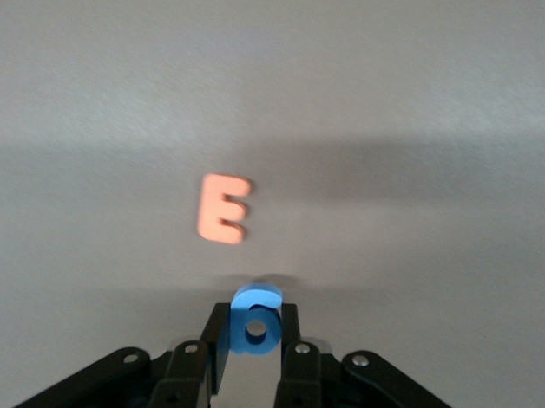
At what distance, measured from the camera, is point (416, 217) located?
163 mm

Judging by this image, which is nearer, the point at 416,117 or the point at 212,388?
the point at 212,388

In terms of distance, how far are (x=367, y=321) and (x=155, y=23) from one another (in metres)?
0.178

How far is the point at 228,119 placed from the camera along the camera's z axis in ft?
0.525

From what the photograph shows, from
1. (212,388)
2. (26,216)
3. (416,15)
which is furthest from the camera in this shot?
(26,216)

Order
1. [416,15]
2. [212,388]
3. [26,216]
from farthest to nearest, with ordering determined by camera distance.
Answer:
[26,216], [416,15], [212,388]

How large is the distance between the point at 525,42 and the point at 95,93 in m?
0.199

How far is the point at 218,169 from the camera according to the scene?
0.538 ft

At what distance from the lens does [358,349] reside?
176 mm

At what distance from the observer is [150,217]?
0.557 feet

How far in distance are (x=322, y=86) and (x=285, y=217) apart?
65mm

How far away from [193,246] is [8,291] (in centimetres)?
10.6

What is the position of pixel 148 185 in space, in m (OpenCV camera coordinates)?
(-0.061, -0.009, 0.167)

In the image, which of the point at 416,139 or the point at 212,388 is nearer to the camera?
the point at 212,388

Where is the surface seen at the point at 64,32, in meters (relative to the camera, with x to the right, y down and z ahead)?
(-0.097, -0.080, 0.157)

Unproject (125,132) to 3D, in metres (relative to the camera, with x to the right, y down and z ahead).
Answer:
(-0.071, -0.035, 0.163)

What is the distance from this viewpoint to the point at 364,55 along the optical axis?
15.2 centimetres

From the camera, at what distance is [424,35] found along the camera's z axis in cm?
14.9

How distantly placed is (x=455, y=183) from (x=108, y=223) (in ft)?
0.566

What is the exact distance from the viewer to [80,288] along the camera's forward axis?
0.178 meters

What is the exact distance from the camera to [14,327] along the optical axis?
7.23 inches

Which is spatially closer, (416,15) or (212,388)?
(212,388)

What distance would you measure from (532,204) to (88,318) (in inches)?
9.19
